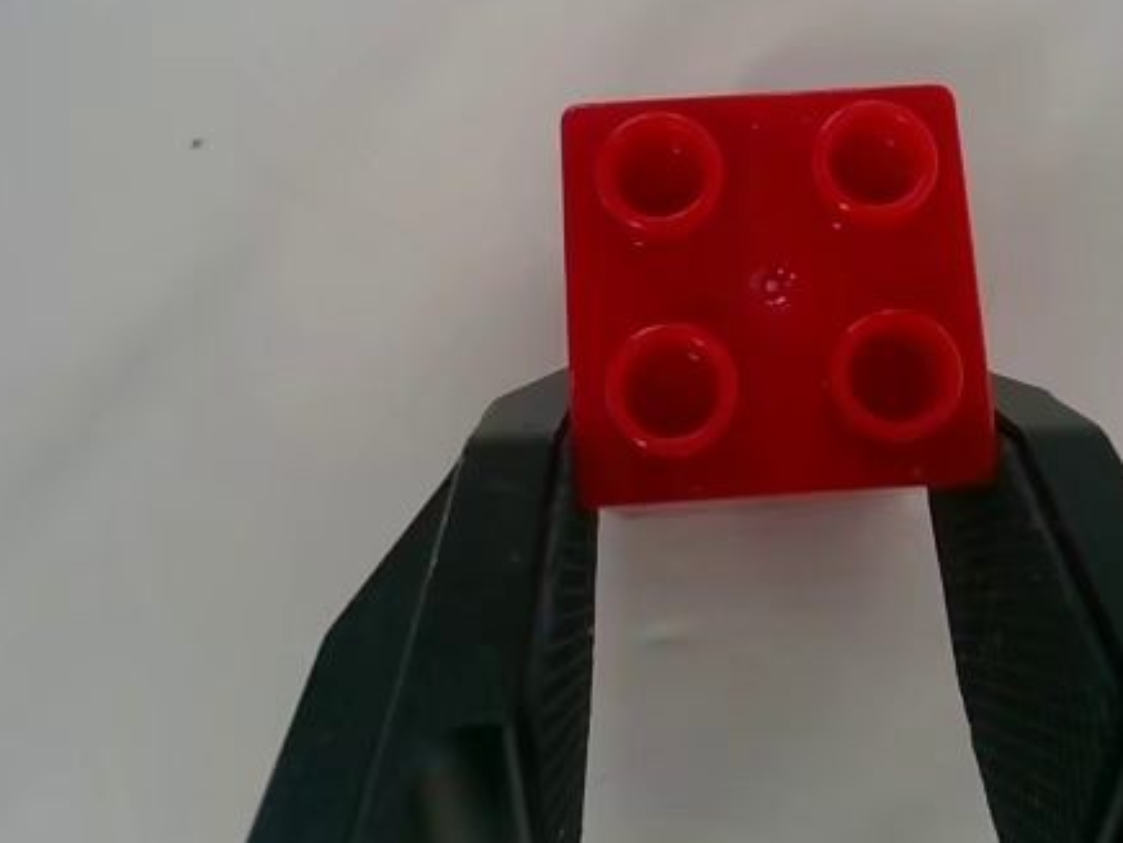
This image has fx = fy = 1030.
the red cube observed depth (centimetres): 8.0
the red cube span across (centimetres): 3.3
